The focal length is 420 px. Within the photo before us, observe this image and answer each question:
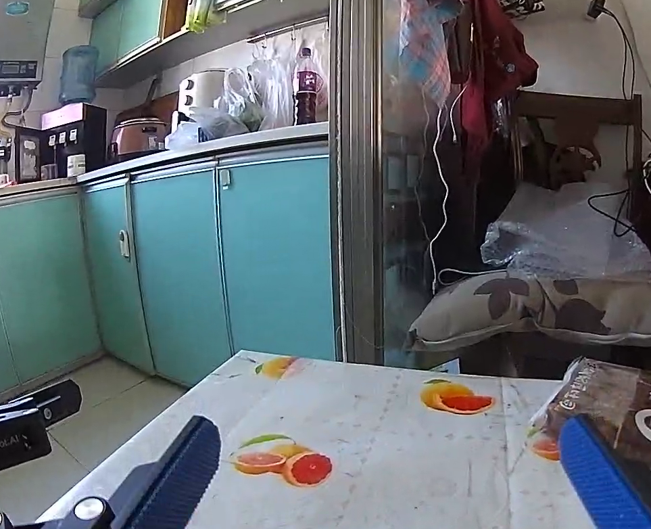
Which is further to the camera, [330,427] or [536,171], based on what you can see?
[536,171]

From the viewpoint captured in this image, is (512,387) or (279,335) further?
(279,335)

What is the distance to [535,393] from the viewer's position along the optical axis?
349mm

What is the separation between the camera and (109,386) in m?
1.345

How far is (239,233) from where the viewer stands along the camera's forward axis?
1.016m

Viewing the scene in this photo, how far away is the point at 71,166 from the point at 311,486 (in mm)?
1720

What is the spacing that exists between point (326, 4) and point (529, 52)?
70.0cm

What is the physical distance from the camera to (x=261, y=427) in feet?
1.097

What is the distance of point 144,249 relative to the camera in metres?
1.249

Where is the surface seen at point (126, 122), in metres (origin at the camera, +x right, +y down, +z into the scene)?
(-0.845, -0.598, 1.531)

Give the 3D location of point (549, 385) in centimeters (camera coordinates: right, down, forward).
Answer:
(22.2, 12.0, 35.9)

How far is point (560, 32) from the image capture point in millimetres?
950

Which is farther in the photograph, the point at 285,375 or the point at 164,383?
the point at 164,383

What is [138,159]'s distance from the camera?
45.82 inches

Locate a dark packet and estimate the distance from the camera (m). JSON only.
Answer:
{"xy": [631, 424], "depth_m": 0.232}

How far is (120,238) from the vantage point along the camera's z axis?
1.282 metres

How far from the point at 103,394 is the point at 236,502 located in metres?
1.306

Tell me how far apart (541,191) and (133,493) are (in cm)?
103.4
